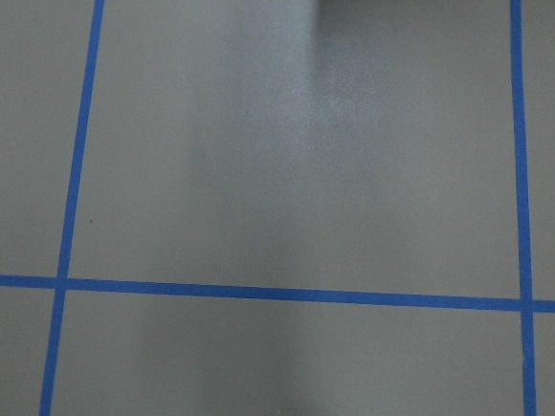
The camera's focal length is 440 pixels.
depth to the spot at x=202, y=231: 39 cm
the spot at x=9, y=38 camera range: 43 cm
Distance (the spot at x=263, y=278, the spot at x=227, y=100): 17 cm
